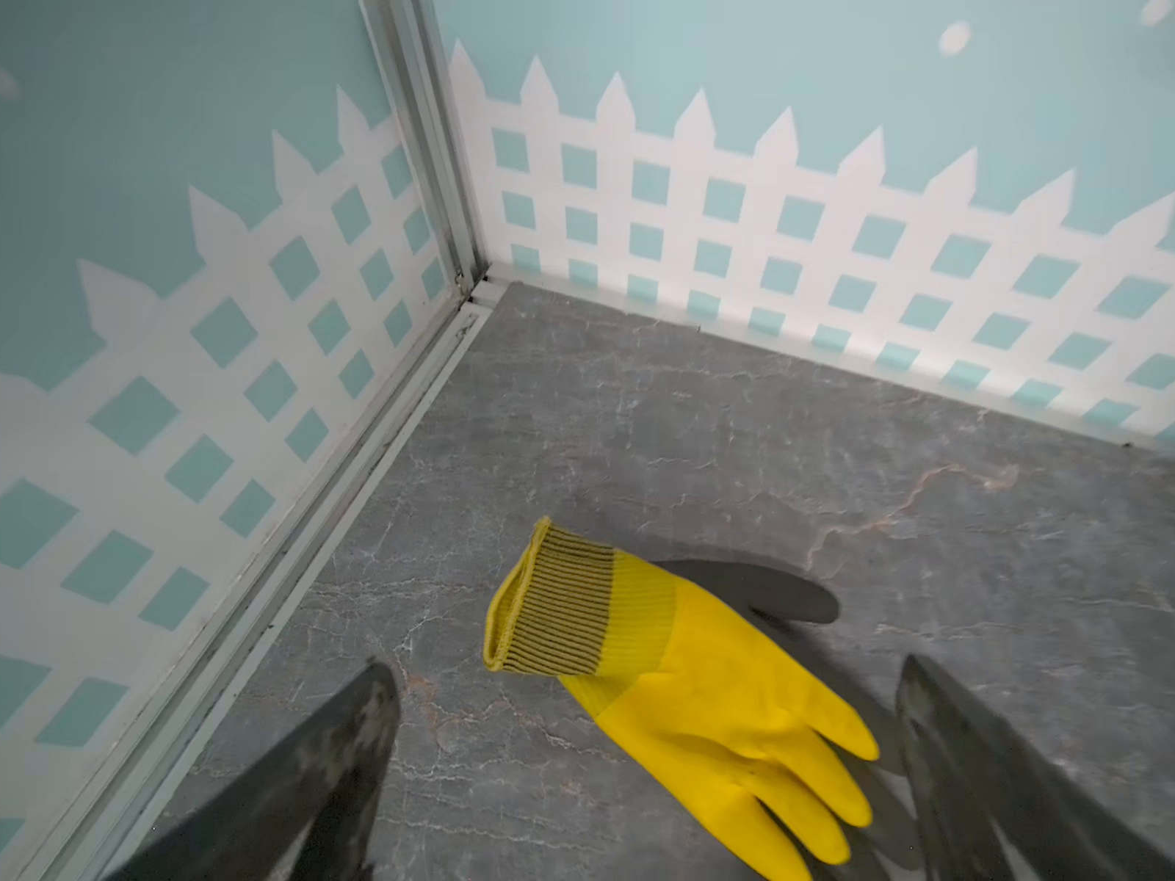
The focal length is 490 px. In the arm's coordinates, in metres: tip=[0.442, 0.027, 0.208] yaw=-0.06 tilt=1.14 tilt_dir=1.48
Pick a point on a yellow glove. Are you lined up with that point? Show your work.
Yellow glove: pixel (692, 689)
Where the gripper would land if lowered vertically: (618, 792)
Gap right in the picture ≈ 0.037 m
Gap up in the picture ≈ 0.040 m
Picture right, in the arm's axes = (cos(yaw), sin(yaw)) = (cos(-0.06), sin(-0.06)) = (0.998, -0.060)
Picture up, in the arm's axes = (-sin(yaw), cos(yaw)) = (0.060, 0.998)
Move = gap right · picture right + gap up · picture up = 0.037 · (0.998, -0.060) + 0.040 · (0.060, 0.998) = (0.039, 0.038) m
Target = tip + move = (0.442, 0.027) + (0.039, 0.038) = (0.481, 0.065) m
Distance to move = √(0.039² + 0.038²) = 0.054 m
Lined up (within 0.02 m)? 0.054 ≥ 0.02, so no
